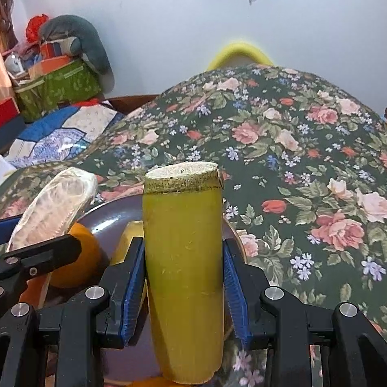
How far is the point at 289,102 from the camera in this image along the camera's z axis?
0.44 meters

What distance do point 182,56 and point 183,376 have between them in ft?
4.98

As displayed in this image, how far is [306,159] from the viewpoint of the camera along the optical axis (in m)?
0.33

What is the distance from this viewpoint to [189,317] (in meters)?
0.10

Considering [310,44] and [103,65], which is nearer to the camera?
[310,44]

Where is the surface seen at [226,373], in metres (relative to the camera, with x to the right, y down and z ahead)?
(0.025, 0.127, 0.144)

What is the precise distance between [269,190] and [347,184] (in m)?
0.11

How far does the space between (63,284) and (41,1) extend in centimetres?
212.6

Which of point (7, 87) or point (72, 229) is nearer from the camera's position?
point (72, 229)

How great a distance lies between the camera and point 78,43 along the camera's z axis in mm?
1265

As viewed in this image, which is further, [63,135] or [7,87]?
[7,87]

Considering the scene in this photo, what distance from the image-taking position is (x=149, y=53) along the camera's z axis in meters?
1.36

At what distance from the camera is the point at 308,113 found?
1.370 ft

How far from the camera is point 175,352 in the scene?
9.7cm

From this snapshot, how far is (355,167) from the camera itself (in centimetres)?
31.2

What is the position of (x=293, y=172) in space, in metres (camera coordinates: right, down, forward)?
(0.133, -0.028, 0.318)

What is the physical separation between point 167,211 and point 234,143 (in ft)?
0.97
